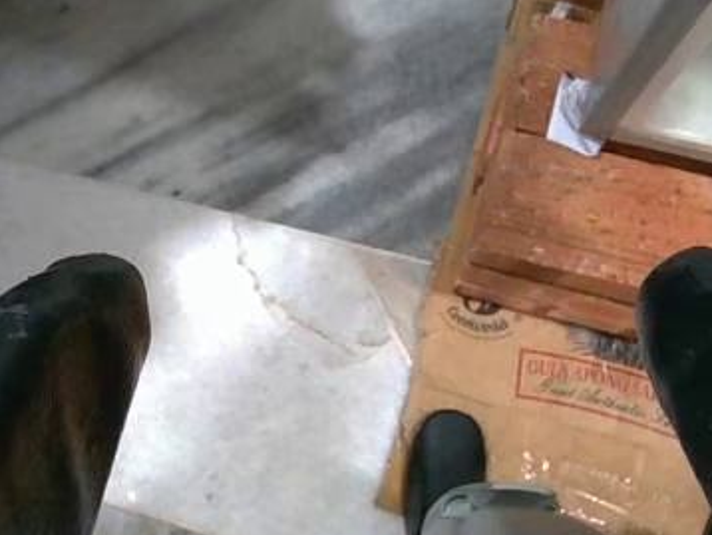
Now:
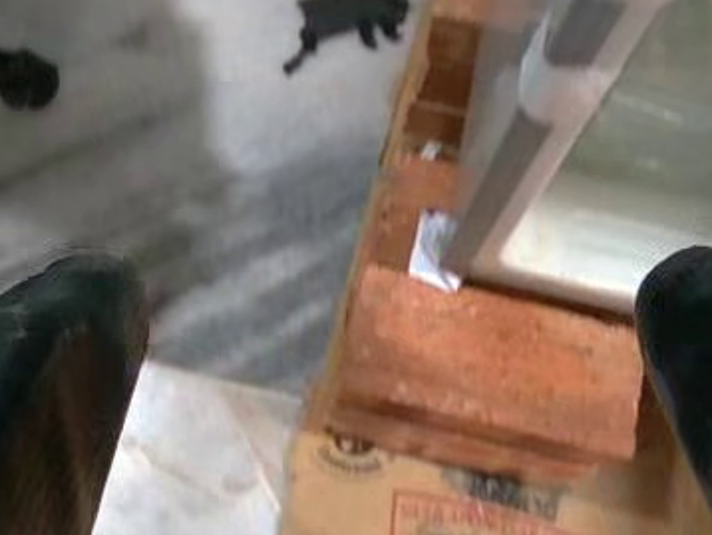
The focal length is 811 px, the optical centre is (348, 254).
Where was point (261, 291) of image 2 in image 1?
[390, 157]
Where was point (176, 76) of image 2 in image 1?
out of view
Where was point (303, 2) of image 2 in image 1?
out of view
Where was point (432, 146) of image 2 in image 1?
[562, 6]
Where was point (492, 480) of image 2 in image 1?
[617, 341]
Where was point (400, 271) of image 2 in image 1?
[538, 137]
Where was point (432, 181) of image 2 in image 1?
[571, 44]
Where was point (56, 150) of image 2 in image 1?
[187, 21]
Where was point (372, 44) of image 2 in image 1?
out of view
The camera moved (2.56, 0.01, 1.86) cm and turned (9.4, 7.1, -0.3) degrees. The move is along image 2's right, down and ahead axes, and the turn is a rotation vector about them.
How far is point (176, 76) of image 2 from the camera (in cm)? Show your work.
Match in image 1: out of view, so can't triangulate
Estimated depth ≈ 83.2 cm
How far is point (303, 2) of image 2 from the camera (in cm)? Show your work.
Match in image 1: out of view, so can't triangulate
Estimated depth ≈ 86.0 cm
